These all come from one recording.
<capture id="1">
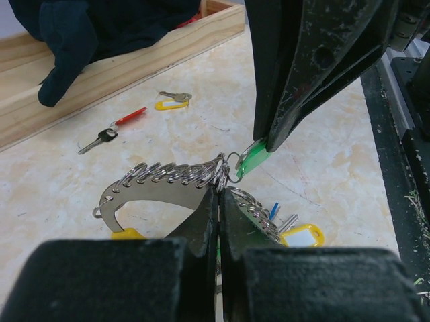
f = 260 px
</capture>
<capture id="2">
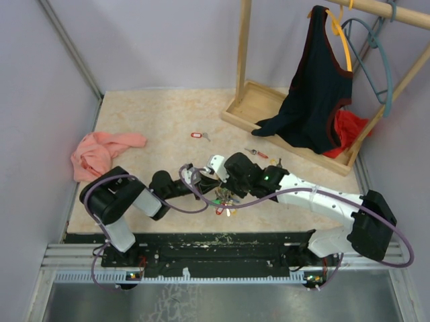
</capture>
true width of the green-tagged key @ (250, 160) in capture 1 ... 22 mm
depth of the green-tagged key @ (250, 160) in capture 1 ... 156 mm
